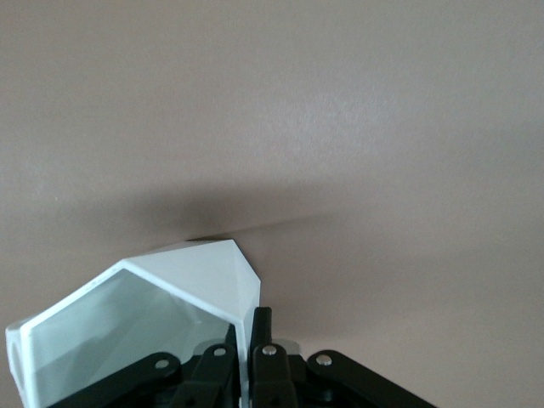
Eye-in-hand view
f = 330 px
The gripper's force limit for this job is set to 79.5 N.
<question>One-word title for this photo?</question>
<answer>Grasp</answer>
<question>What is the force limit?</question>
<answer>The gripper's force limit is 79.5 N.</answer>
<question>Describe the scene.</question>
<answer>A black gripper holds the edge of a white, angular, hollow object at the bottom of the view. Behind it is a plain beige-grey surface with soft shadows, and nothing else is in sight.</answer>
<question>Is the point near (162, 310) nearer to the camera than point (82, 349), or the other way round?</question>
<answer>point (82, 349)</answer>
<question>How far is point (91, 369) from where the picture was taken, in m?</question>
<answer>0.147</answer>
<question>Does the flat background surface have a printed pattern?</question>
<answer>No, it is a plain beige-grey surface with a soft sheen and no printed pattern.</answer>
